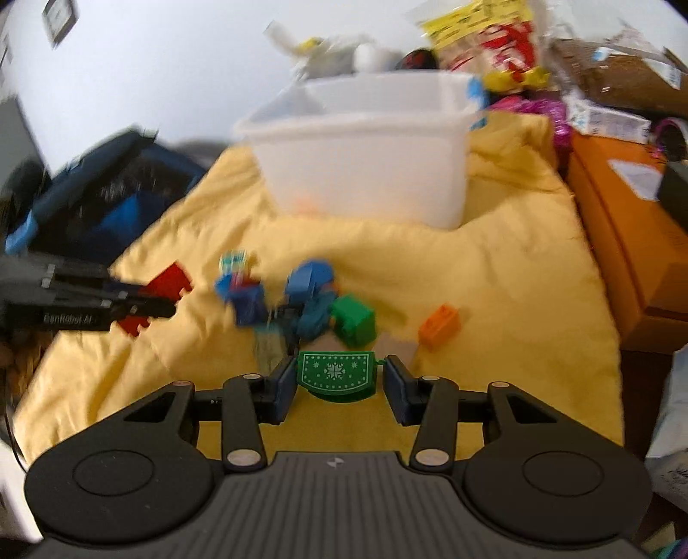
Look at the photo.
(1) The orange box located at 443,323 is how far from the camera in millimeters?
Solution: 229mm
(2) The orange box located at 443,323 — how long is it in millimeters?
Solution: 37mm
